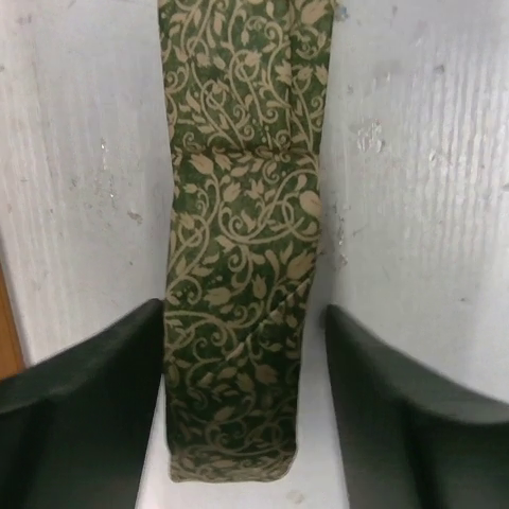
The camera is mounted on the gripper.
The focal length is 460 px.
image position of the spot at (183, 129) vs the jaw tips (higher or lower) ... higher
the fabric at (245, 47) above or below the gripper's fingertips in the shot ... above
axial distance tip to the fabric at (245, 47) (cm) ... 4.1
